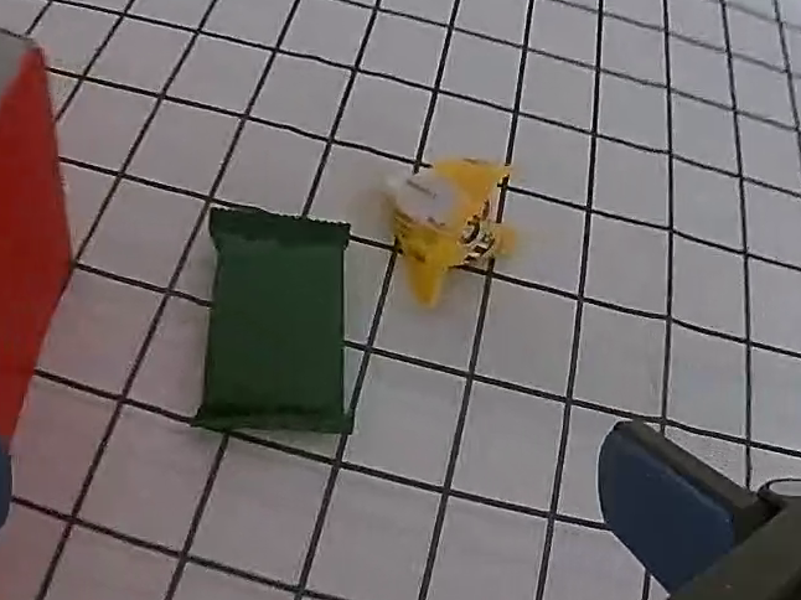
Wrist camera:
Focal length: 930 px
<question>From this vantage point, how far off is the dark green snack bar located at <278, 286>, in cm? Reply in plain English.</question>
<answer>In camera coordinates, the dark green snack bar located at <278, 286> has a depth of 33.1 centimetres.</answer>
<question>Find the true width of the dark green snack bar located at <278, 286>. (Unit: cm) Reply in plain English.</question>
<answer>The width of the dark green snack bar located at <278, 286> is 4.6 centimetres.</answer>
